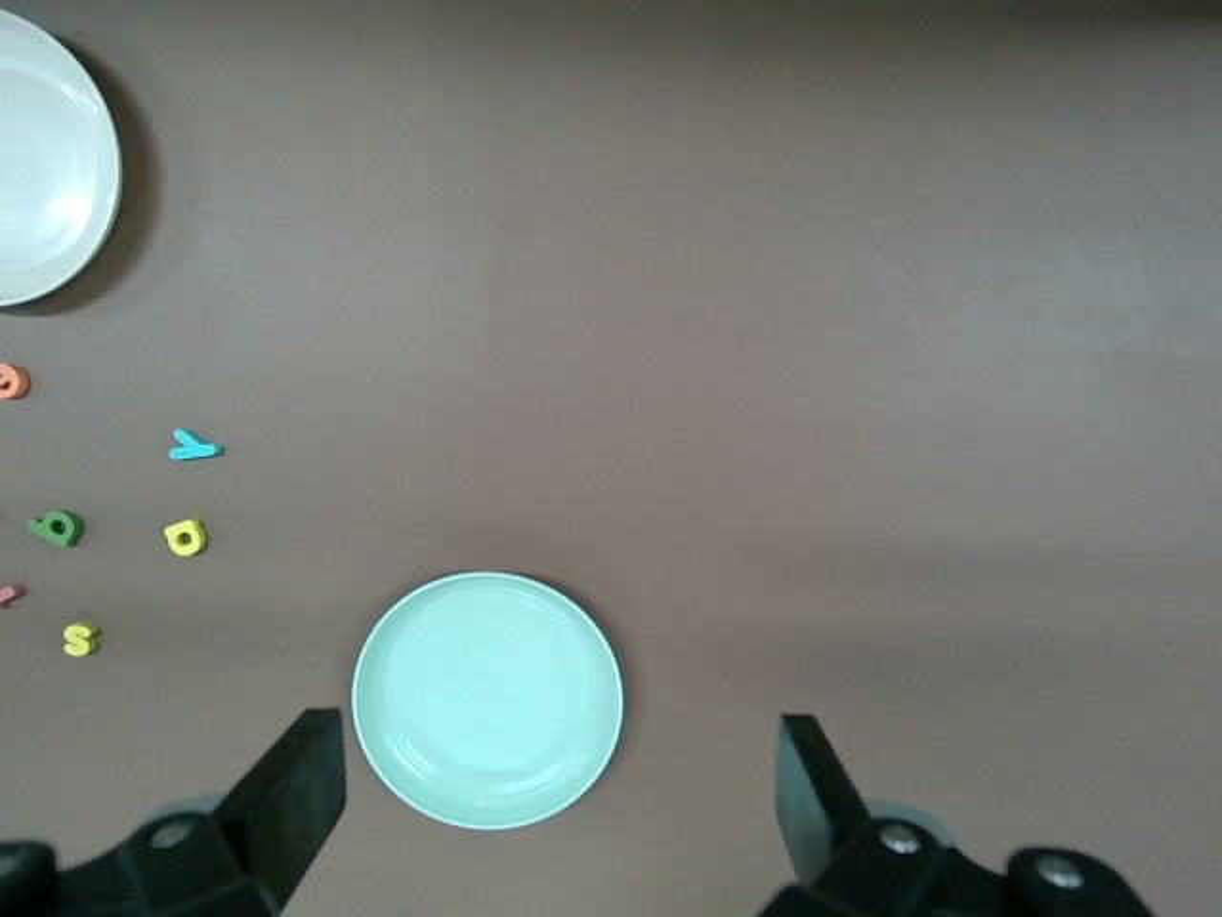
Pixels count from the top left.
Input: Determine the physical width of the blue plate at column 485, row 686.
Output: 19.8 cm.
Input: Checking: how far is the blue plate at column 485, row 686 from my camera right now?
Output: 55.7 cm.
